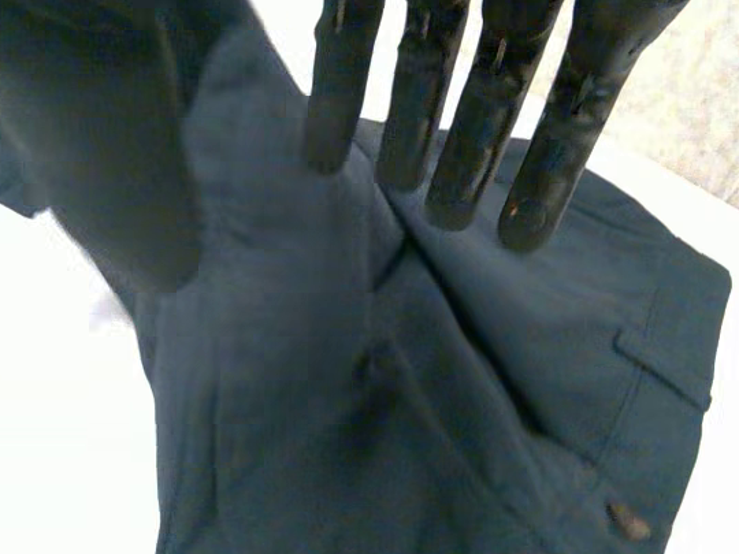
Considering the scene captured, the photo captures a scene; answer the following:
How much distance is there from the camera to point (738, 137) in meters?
0.62

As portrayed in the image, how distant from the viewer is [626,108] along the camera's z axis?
70.8 cm

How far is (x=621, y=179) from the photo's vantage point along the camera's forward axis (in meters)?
0.64

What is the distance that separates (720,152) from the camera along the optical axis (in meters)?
0.64

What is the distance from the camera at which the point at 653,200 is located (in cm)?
61.4

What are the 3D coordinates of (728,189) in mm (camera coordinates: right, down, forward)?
(418, -102, 639)

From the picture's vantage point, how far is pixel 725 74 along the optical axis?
0.61 m

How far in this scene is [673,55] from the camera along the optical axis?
0.65 m

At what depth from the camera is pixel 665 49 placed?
0.66 m

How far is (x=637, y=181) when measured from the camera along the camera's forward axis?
64.0cm
